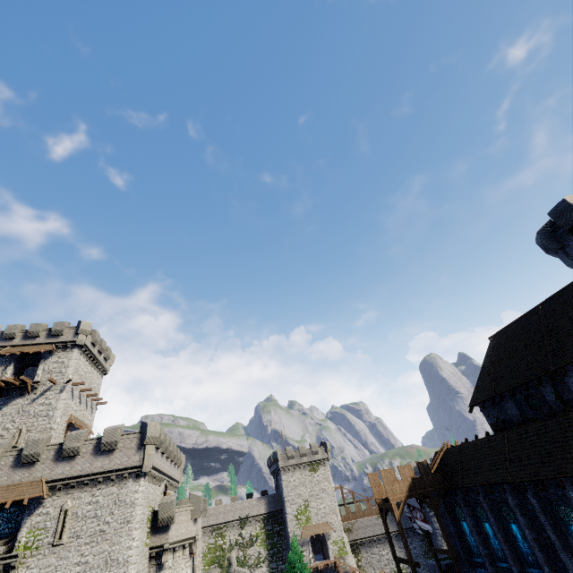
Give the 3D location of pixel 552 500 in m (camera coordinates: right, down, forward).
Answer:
(17.74, 14.28, 19.08)

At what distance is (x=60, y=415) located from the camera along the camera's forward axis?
32.1m

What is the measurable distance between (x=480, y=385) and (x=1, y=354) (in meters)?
53.3

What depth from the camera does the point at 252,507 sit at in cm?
5259

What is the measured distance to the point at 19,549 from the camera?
70.1 feet

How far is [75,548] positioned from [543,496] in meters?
34.4

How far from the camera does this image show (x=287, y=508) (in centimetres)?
5134

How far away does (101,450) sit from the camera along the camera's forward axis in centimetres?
2541

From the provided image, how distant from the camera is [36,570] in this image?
827 inches

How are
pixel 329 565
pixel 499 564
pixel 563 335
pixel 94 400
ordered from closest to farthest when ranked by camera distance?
pixel 563 335
pixel 499 564
pixel 94 400
pixel 329 565

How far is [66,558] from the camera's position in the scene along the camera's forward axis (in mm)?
21609

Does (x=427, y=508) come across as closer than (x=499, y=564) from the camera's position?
No

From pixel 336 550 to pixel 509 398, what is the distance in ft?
145

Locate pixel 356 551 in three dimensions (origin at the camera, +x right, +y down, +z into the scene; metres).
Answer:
(12.50, 47.07, 50.97)

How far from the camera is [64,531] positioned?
22.4 m

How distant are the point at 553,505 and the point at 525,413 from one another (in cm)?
642

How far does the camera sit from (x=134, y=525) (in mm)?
23344

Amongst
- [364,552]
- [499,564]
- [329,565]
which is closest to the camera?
[499,564]

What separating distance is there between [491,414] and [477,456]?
3907 mm

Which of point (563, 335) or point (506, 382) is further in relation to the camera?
point (506, 382)

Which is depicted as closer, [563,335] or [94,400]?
[563,335]

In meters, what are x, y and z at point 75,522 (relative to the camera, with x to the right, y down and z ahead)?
(-16.83, 18.84, 22.88)

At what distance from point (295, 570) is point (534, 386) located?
33732mm
